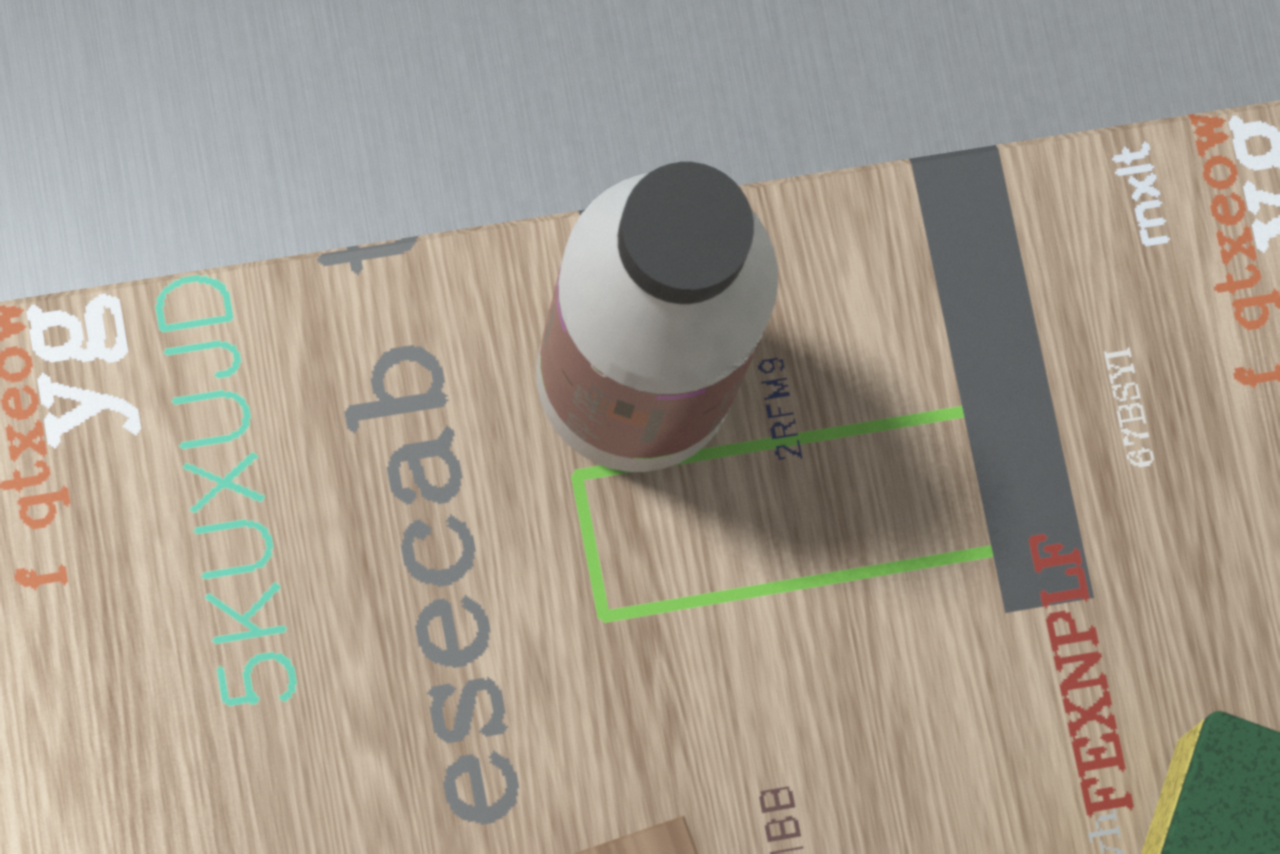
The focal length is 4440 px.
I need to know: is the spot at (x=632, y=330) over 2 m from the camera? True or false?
false
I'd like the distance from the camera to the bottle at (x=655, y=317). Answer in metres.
1.02 m
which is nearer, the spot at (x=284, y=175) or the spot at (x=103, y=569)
the spot at (x=103, y=569)
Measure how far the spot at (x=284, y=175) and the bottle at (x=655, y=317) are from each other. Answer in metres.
1.06 m
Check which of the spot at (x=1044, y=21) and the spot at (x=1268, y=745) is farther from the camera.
the spot at (x=1044, y=21)
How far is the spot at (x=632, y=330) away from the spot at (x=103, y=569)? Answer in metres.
0.17 m
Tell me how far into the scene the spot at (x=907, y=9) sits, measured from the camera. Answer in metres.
2.11 m
